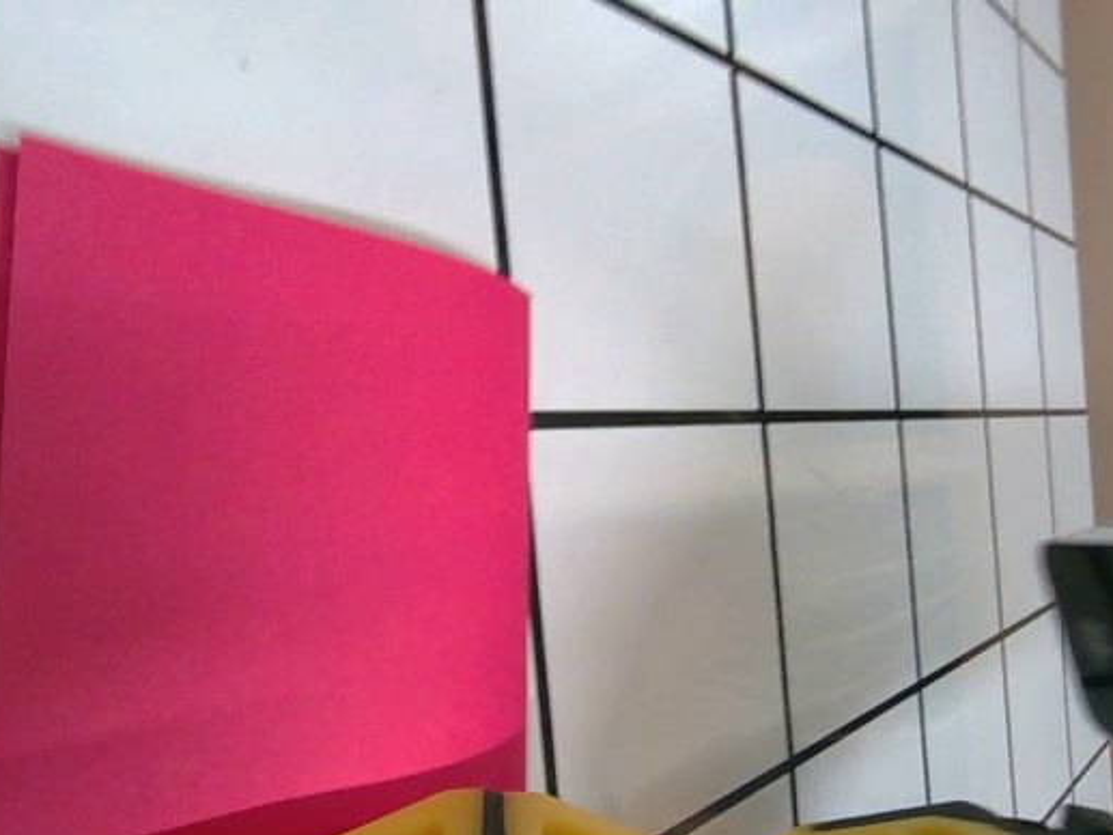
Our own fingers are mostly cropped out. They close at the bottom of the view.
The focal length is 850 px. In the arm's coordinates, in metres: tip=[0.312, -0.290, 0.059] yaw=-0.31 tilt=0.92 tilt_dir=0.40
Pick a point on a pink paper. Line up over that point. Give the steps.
Pink paper: pixel (250, 644)
Spot straight below the gripper: (256, 763)
Error right in the image: about -0.001 m
Error up in the image: about 0.019 m
Image right, in the arm's axes = (cos(yaw), sin(yaw)) = (cos(-0.31), sin(-0.31)) = (0.952, -0.305)
Image up, in the arm's axes = (-sin(yaw), cos(yaw)) = (0.305, 0.952)
Move = error right * image right + error up * image up = -0.001 * (0.952, -0.305) + 0.019 * (0.305, 0.952) = (0.005, 0.018) m
Target = tip + move = (0.312, -0.290) + (0.005, 0.018) = (0.317, -0.272) m
Distance to move = sqrt(0.005^2 + 0.018^2) = 0.019 m
Lined up to begin with (within 0.02 m)? 0.019 < 0.02, so yes
